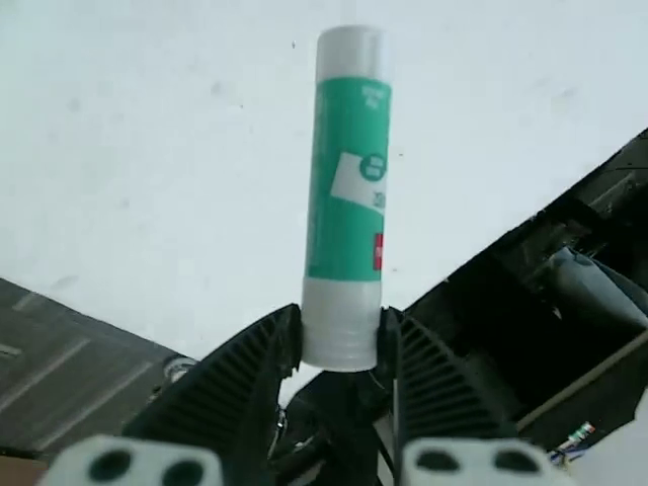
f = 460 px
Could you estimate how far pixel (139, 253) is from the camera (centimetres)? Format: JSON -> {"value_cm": 33}
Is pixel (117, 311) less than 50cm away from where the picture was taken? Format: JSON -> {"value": true}
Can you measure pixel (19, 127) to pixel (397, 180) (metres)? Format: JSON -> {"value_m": 0.28}
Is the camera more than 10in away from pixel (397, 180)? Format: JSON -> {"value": true}
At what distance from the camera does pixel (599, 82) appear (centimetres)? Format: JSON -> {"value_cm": 45}
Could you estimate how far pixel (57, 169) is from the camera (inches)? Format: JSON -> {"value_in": 11}
